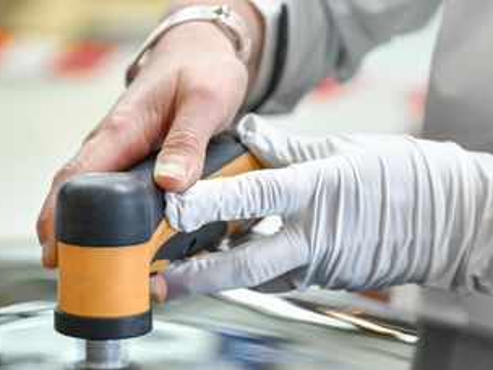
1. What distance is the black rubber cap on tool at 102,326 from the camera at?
38.6 inches
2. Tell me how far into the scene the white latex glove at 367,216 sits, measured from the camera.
43.2 inches
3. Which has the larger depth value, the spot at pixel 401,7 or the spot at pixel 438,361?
the spot at pixel 401,7
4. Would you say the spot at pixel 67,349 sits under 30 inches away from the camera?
nope
